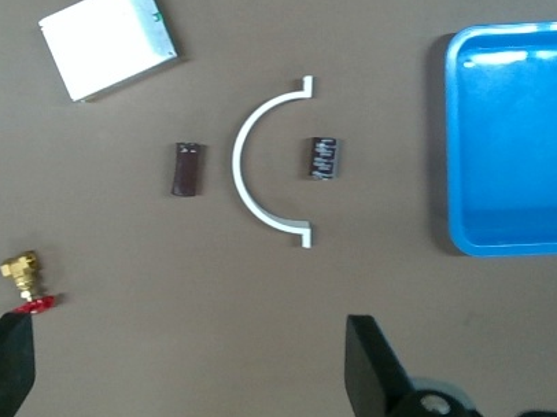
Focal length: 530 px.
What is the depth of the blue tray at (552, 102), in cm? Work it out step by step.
Actual size ≈ 26.0 cm
Opposite edges: (550, 22), (555, 252)
Size in pixels = √((555 − 550)² + (252 − 22)²) = 230 px
Depth = focal length × actual size ÷ size in pixels = 530 × 26.0 ÷ 230 = 59.9 cm
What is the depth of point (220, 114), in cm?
64.0
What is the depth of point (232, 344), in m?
0.658
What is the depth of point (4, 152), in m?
0.653
